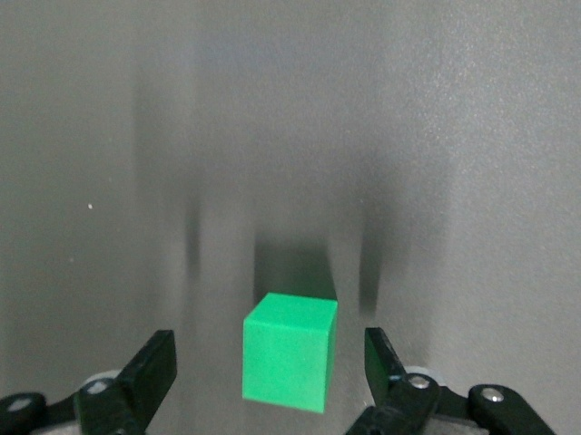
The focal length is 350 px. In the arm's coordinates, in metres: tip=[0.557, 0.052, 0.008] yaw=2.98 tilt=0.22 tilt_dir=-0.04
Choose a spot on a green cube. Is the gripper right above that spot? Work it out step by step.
Green cube: pixel (288, 351)
Where the gripper would land: (271, 354)
Error right in the image ~ 0.014 m
Error up in the image ~ 0.014 m
Image right, in the arm's axes = (cos(yaw), sin(yaw)) = (cos(2.98), sin(2.98)) = (-0.987, 0.161)
Image up, in the arm's axes = (-sin(yaw), cos(yaw)) = (-0.161, -0.987)
Move = error right * image right + error up * image up = 0.014 * (-0.987, 0.161) + 0.014 * (-0.161, -0.987) = (-0.016, -0.012) m
Goal = tip + move = (0.557, 0.052) + (-0.016, -0.012) = (0.541, 0.040) m
Distance to move = sqrt((-0.016)**2 + (-0.012)**2) = 0.02000 m
Lined up (within 0.02 m)? 0.02000 >= 0.02, so no
